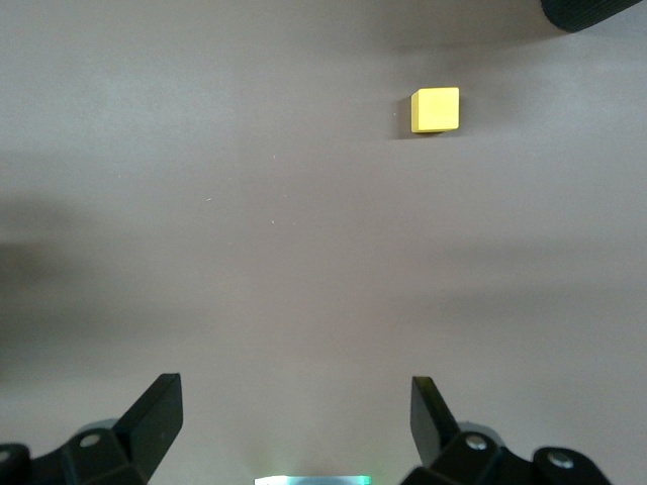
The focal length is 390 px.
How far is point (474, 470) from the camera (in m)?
0.095
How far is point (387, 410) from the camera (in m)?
0.622
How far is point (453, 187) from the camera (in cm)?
54.9
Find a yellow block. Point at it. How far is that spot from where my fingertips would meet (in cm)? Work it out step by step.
Where the fingertips would meet: pixel (300, 386), depth: about 16.4 cm
Yellow block: pixel (435, 105), depth: about 47.9 cm
Forward = object depth - fingertip depth = 47.9 - 16.4 = 31.5 cm
Right of the fingertips: about 14.5 cm
Down from the fingertips: about -23.0 cm
Distance = sqrt(forward^2 + right^2 + down^2) = sqrt(31.5^2 + 14.5^2 + (-23.0)^2) = 41.6 cm
